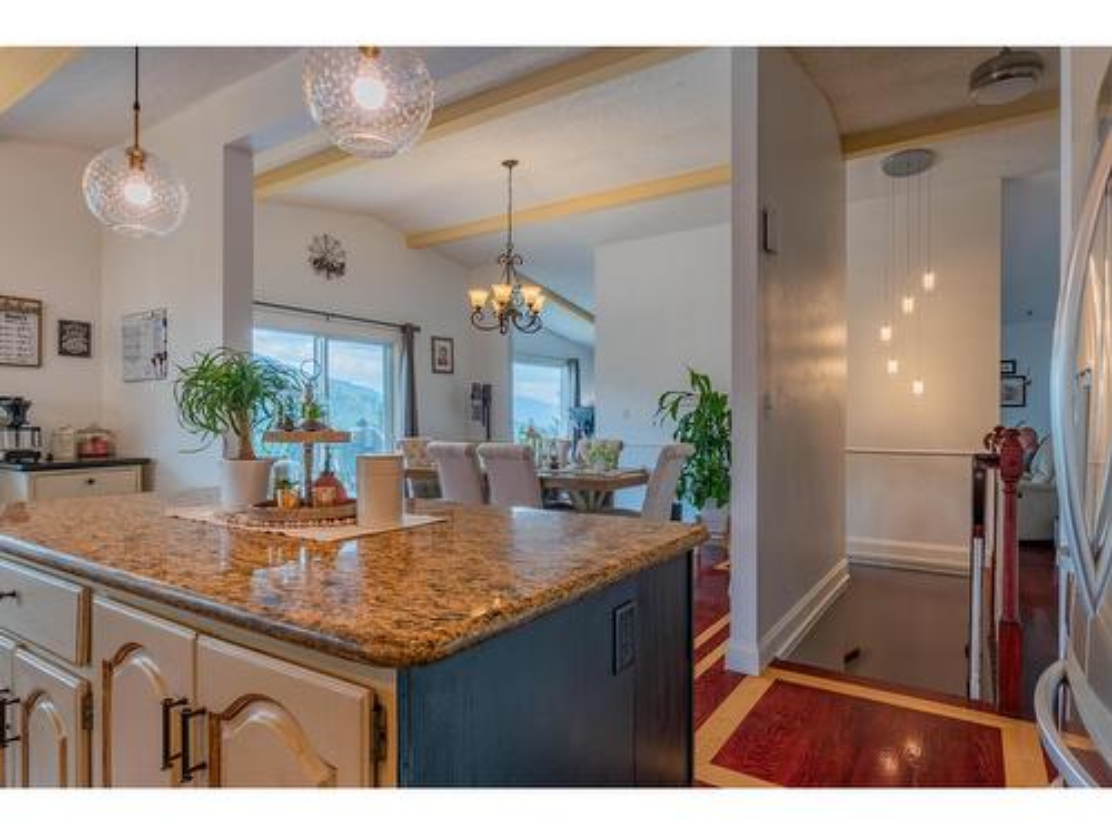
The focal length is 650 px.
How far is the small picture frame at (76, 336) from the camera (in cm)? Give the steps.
Endpoints: (74, 320), (74, 358)
Real size ≈ 21.9 cm
Size in pixels = 358 − 320 = 38 px
Depth = focal length × real size ÷ size in pixels = 650 × 21.9 ÷ 38 = 374.6 cm
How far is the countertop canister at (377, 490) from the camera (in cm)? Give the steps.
Endpoints: (380, 454), (380, 527)
Real size ≈ 15.8 cm
Size in pixels = 527 − 454 = 73 px
Depth = focal length × real size ÷ size in pixels = 650 × 15.8 ÷ 73 = 140.7 cm
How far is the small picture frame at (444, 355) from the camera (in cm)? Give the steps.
Endpoints: (442, 336), (442, 374)
Real size ≈ 40.3 cm
Size in pixels = 374 − 336 = 38 px
Depth = focal length × real size ÷ size in pixels = 650 × 40.3 ÷ 38 = 689.3 cm
